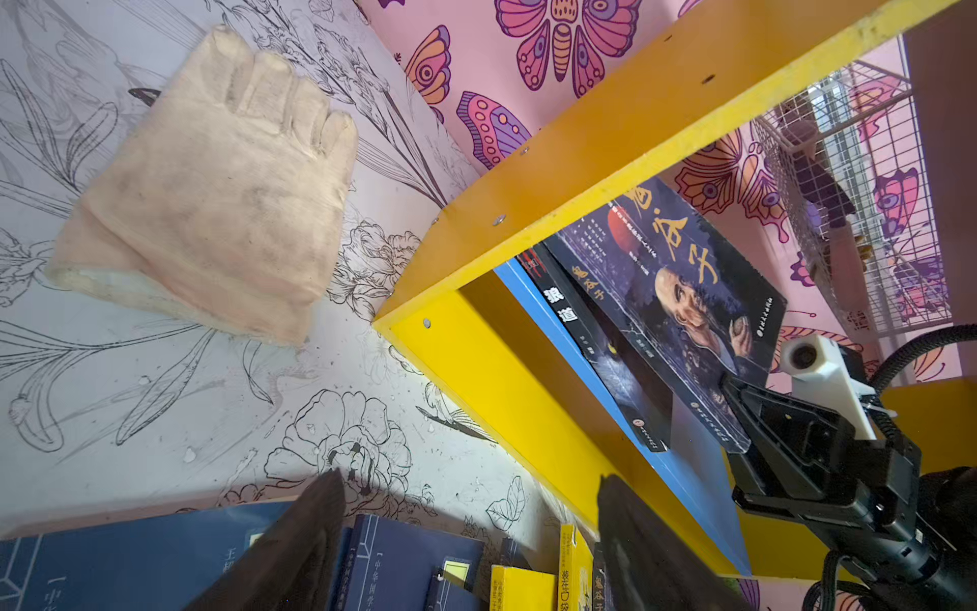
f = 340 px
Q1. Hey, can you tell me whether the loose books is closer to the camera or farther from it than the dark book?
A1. closer

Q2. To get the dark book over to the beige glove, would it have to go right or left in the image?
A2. left

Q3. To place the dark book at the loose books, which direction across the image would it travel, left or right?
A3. left

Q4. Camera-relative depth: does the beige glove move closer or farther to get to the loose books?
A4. closer

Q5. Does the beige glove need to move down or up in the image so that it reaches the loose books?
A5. down

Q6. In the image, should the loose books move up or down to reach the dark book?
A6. up

